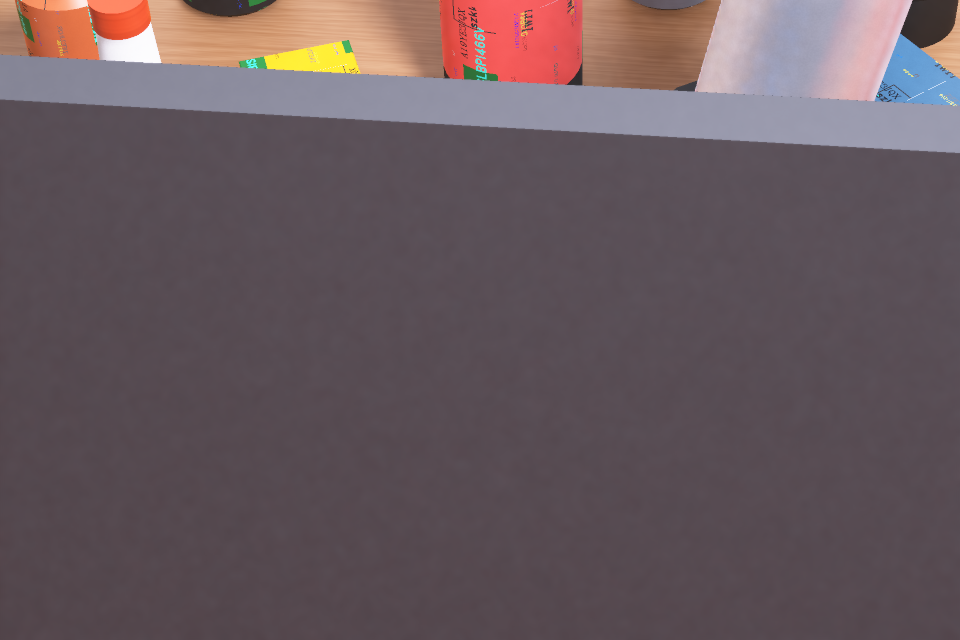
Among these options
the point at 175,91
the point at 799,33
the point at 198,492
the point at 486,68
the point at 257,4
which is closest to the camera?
the point at 175,91

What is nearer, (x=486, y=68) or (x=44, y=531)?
(x=44, y=531)

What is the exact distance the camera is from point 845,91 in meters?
0.907

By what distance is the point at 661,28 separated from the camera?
54.25 inches

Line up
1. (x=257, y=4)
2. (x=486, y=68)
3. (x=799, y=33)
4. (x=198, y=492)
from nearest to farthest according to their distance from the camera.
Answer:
(x=198, y=492) < (x=799, y=33) < (x=486, y=68) < (x=257, y=4)

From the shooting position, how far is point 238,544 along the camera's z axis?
2.463 ft

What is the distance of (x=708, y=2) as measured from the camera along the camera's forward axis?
1395mm

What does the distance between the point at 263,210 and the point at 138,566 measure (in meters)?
0.202

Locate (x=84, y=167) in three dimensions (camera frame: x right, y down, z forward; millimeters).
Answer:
(-119, -46, 619)

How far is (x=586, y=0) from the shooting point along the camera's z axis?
140.2 centimetres

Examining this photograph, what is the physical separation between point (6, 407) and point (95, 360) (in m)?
0.046

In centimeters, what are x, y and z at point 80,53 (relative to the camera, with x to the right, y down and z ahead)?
(-24.1, -16.1, 124.6)

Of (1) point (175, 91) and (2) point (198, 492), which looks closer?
(1) point (175, 91)

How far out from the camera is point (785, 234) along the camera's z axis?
60.3cm

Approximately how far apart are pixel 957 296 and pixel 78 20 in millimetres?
745

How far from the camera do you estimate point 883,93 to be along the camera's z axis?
1.281 meters

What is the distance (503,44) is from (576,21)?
51 millimetres

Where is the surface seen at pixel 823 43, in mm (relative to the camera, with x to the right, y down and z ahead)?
(147, -118, 883)

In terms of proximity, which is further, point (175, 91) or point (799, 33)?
point (799, 33)

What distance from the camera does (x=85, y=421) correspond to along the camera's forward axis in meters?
0.709

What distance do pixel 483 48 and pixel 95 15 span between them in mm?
281

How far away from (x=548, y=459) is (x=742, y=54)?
28.6 centimetres

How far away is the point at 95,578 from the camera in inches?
30.65
